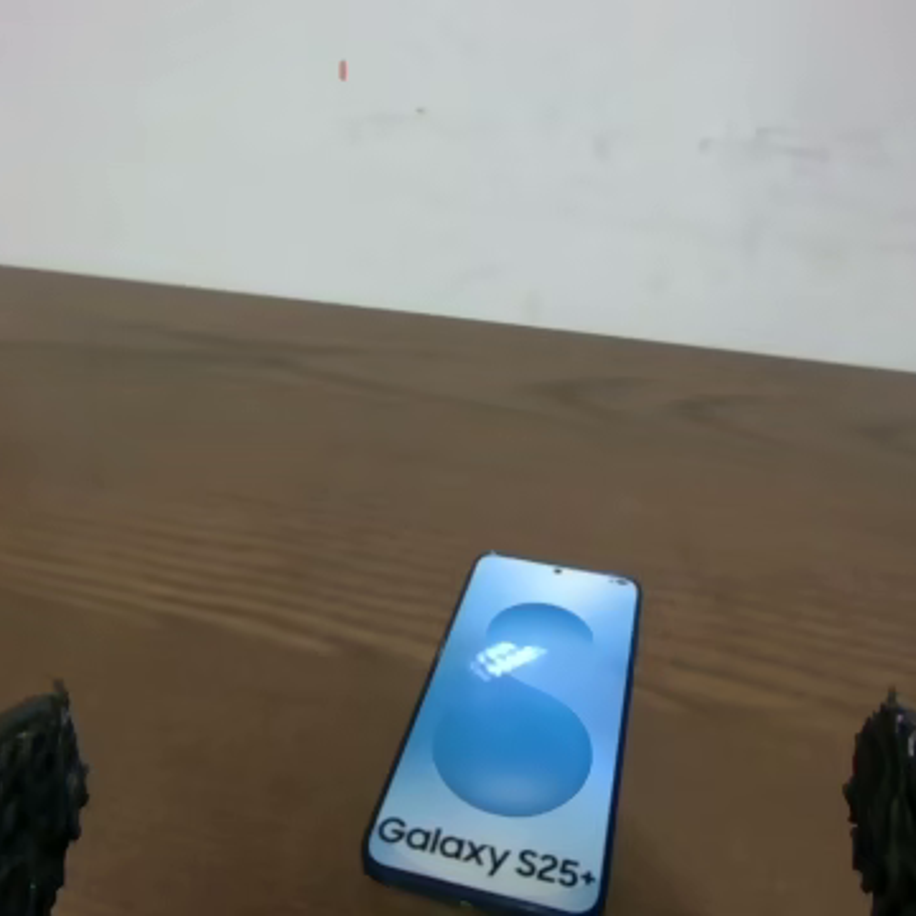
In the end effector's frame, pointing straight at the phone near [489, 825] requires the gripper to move down.
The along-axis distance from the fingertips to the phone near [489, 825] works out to 11 centimetres.
